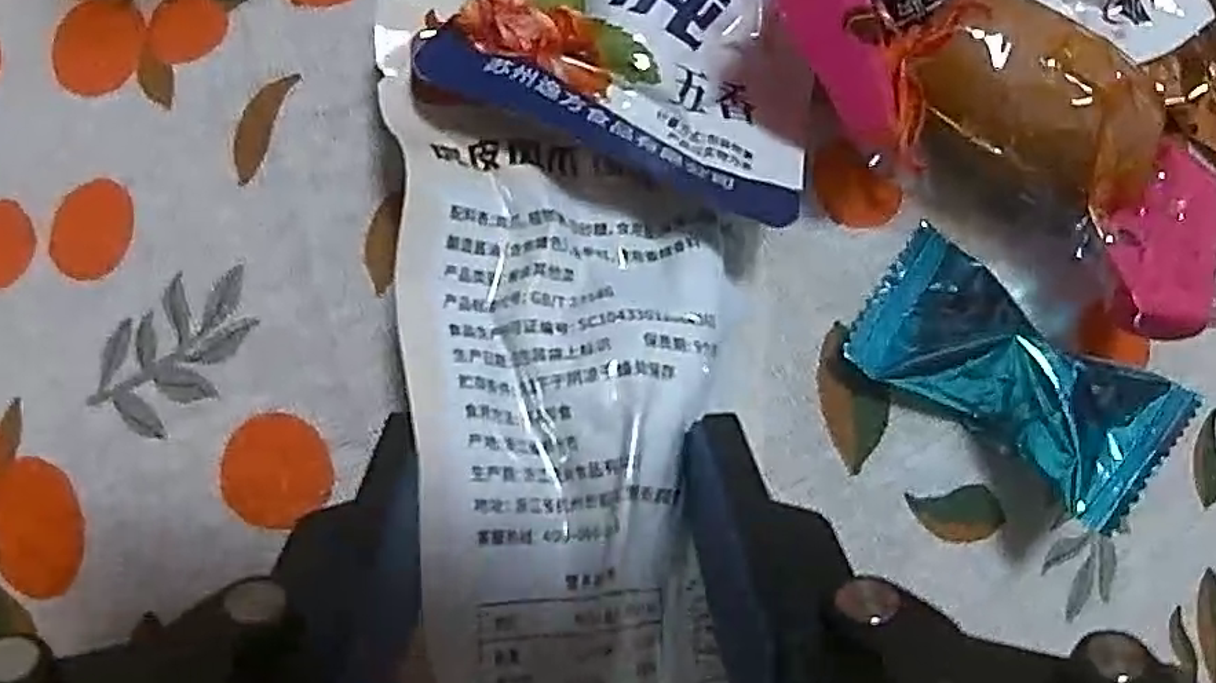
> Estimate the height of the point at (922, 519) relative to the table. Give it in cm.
0.0
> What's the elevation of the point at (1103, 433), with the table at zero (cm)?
2.3
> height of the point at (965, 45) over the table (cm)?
2.9
